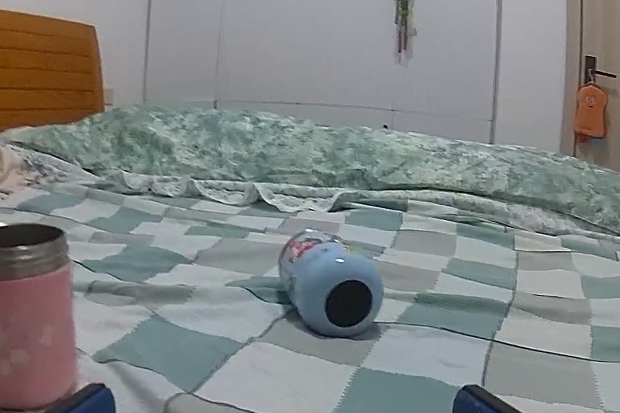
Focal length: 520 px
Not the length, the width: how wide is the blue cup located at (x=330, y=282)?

~8.4 centimetres

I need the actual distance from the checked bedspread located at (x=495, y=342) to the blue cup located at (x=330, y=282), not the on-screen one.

~16.9 centimetres

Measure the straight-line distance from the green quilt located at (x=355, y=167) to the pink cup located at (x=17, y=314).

~87.3 centimetres

